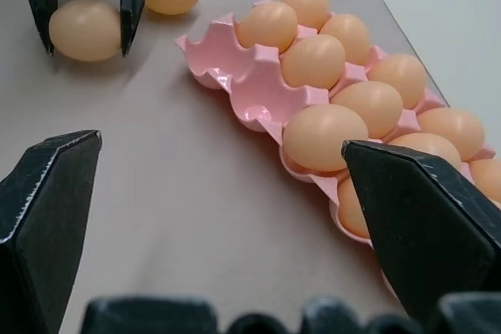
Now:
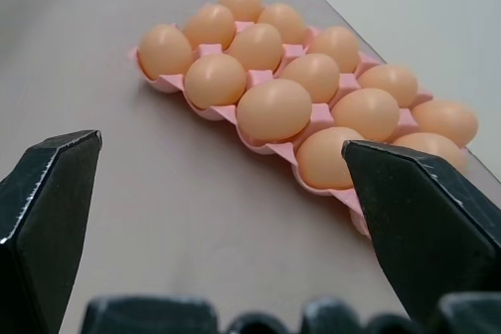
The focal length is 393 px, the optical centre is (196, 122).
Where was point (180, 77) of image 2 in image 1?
[228, 77]
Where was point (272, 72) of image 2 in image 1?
[328, 91]
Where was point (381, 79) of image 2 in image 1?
[445, 124]
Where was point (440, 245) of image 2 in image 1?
on the gripper
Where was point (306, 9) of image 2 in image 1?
[372, 24]
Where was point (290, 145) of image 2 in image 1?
[335, 181]
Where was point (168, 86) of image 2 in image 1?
[213, 83]
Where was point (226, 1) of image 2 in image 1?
[291, 0]
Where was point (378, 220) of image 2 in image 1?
on the gripper
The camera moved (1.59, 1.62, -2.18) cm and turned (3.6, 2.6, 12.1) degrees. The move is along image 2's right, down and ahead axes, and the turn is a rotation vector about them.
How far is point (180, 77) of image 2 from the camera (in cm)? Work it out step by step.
Match in image 1: (228, 77)
Lens distortion: small
Without the rotation = (228, 77) rotated by (-3.6, -2.6, -12.1) degrees = (203, 98)
Disparity in x = 203 - 180 = 23 px
Pixels from centre = 203 - 196 = 7 px
Depth = (focal length * move right - pixels from centre * move ahead) / disparity = (393 * 1.59 - 7 * (-2.18)) / 23 = (624.87 - (-15.26)) / 23 = 640.13 / 23 = 27.8 cm
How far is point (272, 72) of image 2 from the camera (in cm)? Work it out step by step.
Match in image 1: (328, 91)
Lens distortion: small
Without the rotation = (328, 91) rotated by (-3.6, -2.6, -12.1) degrees = (301, 91)
Disparity in x = 301 - 272 = 29 px
Pixels from centre = 301 - 196 = 105 px
Depth = (focal length * move right - pixels from centre * move ahead) / disparity = (393 * 1.59 - 105 * (-2.18)) / 29 = (624.87 - (-228.9)) / 29 = 853.77 / 29 = 29.4 cm
